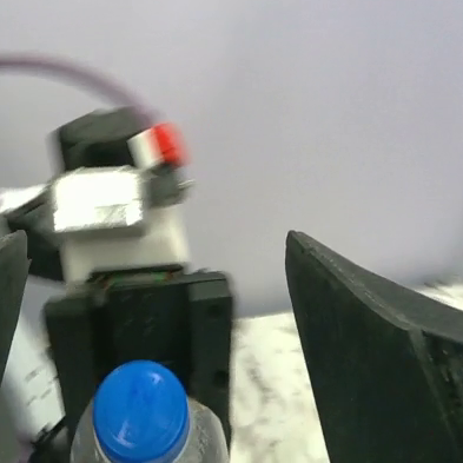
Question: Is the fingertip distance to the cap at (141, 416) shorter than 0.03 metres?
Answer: No

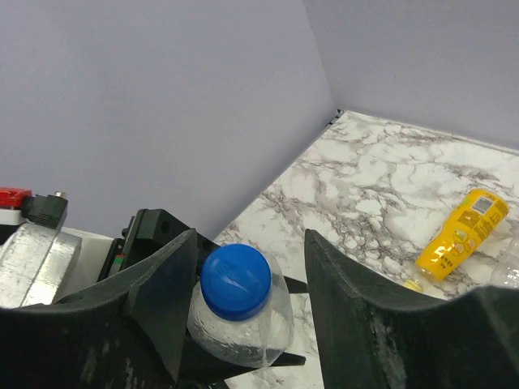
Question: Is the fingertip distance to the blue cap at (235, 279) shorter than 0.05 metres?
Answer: Yes

